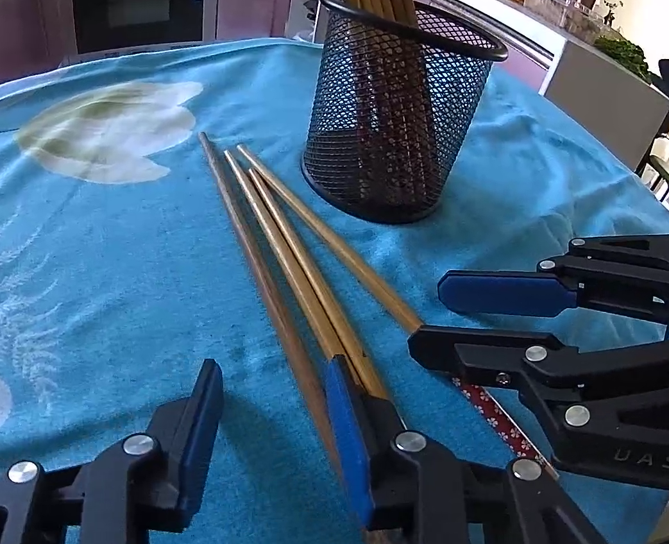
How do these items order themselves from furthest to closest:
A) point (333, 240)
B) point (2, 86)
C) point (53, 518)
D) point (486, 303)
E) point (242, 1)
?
1. point (242, 1)
2. point (2, 86)
3. point (333, 240)
4. point (486, 303)
5. point (53, 518)

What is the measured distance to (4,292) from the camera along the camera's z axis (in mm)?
123

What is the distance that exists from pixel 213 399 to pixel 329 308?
0.063 meters

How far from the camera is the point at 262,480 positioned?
0.362 feet

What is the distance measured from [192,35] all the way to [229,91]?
2218 mm

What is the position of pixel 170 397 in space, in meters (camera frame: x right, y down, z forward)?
(-0.054, 0.043, 0.120)

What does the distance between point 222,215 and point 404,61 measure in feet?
0.353

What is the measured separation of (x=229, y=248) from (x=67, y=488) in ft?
0.403

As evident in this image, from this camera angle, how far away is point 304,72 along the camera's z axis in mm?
300

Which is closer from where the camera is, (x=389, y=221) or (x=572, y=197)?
(x=389, y=221)

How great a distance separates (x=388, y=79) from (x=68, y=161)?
0.176 meters

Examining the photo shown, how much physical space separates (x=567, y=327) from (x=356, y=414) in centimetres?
14.9

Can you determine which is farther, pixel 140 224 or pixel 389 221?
pixel 389 221

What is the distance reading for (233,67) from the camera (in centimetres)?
28.3

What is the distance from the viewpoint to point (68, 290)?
133mm

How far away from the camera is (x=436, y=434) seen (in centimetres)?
13.3

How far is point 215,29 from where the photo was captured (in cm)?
195.1

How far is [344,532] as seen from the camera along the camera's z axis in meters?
0.105

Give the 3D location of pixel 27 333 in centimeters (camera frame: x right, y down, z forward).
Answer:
(-11.7, 2.4, 11.7)

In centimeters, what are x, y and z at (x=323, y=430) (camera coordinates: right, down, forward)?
(-0.2, 5.3, 12.6)

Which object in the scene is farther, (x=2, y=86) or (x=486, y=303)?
(x=2, y=86)

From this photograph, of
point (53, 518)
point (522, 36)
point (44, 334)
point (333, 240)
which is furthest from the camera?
point (522, 36)

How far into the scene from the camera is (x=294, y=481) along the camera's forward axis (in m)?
0.113
